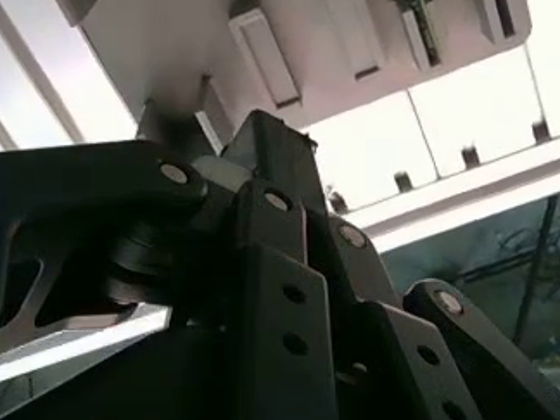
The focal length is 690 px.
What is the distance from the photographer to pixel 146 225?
109mm

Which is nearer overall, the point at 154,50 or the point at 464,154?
the point at 154,50

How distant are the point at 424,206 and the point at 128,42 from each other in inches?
7.73

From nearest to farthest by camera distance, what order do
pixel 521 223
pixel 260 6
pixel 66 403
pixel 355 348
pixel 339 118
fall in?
1. pixel 66 403
2. pixel 355 348
3. pixel 260 6
4. pixel 339 118
5. pixel 521 223

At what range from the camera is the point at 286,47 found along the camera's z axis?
34.9 cm

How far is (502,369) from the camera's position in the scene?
11.4cm

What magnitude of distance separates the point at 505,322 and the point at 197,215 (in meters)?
1.533

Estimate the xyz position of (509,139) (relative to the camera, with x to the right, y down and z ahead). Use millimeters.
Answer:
(127, -40, 391)

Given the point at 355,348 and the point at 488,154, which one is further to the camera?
the point at 488,154

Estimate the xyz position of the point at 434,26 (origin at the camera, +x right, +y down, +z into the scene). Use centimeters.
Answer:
(7.3, -8.7, 32.8)

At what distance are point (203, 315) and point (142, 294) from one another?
11mm

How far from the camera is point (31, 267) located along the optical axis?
97 millimetres

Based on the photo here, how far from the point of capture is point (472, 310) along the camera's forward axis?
0.425 feet

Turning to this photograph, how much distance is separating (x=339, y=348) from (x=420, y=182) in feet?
0.996

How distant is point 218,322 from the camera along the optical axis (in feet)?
0.323

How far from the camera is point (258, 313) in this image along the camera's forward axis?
0.088 meters

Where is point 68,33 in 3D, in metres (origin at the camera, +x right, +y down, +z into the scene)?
(-0.111, -0.092, 0.348)

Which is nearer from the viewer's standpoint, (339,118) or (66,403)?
(66,403)

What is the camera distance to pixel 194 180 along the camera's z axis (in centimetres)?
11.8

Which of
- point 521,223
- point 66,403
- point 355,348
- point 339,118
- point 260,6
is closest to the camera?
point 66,403

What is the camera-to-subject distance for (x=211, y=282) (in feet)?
0.365

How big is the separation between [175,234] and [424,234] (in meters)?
0.328
